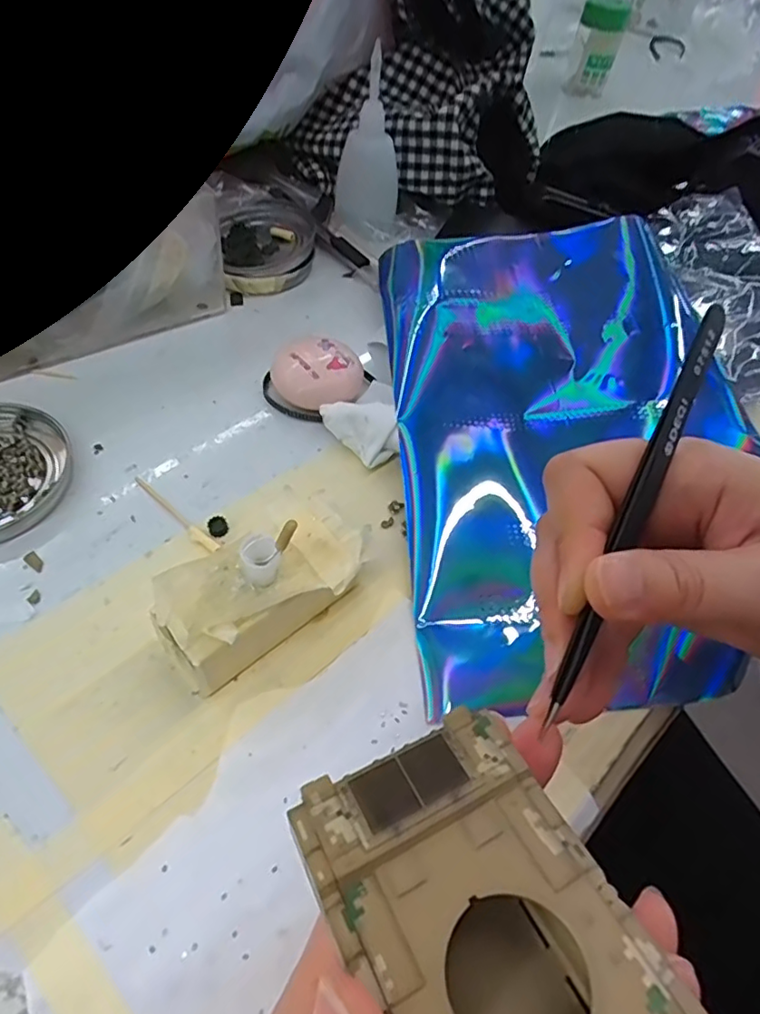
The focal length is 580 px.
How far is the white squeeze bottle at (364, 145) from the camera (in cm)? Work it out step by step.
Opposite edges: (378, 39), (378, 229)
Physical span ≈ 12.6 cm
Apparent span = 229 − 39 = 190 px
Distance = focal length × physical span / apparent span = 580 × 12.6 / 190 = 38.5 cm
